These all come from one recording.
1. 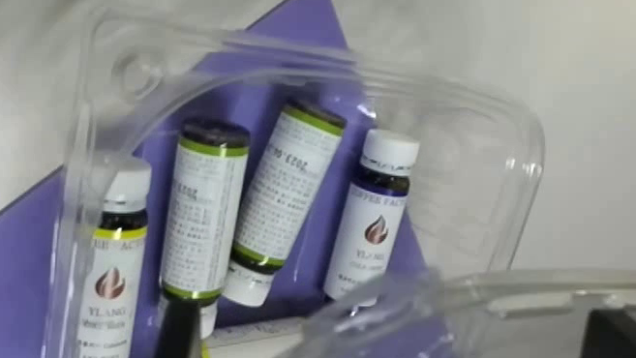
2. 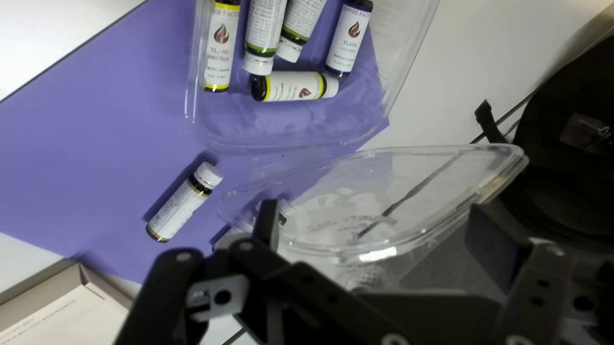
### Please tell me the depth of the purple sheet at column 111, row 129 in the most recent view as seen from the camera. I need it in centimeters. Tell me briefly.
About 24.9 cm.

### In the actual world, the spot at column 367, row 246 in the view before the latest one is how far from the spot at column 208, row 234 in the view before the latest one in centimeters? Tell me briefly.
8.0 cm or so.

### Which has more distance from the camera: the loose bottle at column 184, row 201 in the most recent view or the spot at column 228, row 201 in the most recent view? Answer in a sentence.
The spot at column 228, row 201 in the most recent view lies farther out.

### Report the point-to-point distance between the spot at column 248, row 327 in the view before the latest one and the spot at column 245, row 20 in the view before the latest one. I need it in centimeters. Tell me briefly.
Roughly 12.0 cm in a straight line.

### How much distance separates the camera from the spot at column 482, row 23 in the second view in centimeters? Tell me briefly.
Roughly 42.8 cm from the viewpoint.

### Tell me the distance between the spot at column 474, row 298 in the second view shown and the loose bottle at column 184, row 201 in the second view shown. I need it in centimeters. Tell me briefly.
Roughly 25.6 cm.

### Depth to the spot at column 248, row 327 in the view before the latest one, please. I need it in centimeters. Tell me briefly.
The depth is 28.5 cm.

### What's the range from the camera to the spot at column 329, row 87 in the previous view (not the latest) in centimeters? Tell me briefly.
Approximately 28.4 cm.

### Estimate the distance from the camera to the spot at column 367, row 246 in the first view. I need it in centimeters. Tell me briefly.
Roughly 29.9 cm.

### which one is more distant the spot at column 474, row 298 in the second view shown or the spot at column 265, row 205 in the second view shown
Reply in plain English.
Looks like the spot at column 265, row 205 in the second view shown.

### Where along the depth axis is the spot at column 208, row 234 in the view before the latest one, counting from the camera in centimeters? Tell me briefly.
Its depth is about 24.6 cm.

